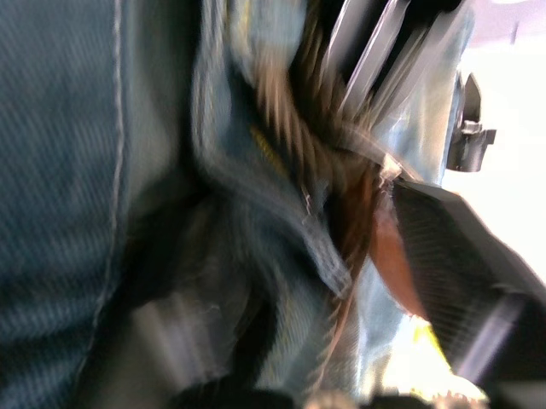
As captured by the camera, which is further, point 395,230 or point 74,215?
point 395,230

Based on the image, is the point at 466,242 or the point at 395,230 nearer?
the point at 466,242

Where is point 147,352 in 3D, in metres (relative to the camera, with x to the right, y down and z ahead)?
(-0.023, 0.027, 0.060)

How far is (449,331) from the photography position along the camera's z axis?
0.225 ft

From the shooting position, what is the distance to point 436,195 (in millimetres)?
82

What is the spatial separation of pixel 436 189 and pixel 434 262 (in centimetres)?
2.1

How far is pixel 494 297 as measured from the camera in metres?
0.060

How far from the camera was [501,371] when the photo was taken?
0.206 ft

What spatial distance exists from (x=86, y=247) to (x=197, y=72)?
42 millimetres

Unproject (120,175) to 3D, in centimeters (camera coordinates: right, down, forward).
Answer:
(-3.0, -0.5, 6.5)

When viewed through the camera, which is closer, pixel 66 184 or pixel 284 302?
pixel 66 184

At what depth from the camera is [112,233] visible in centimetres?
6.7

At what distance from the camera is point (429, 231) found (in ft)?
0.258

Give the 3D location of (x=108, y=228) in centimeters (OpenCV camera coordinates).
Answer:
(-3.2, 0.6, 6.6)

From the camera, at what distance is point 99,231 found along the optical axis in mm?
64

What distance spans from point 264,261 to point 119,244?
1.52 inches

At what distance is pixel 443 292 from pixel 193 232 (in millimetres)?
54

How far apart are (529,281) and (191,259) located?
0.204 ft

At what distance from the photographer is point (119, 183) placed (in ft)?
0.215

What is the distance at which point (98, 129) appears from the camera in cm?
6.2

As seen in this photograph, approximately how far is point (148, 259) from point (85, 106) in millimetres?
30
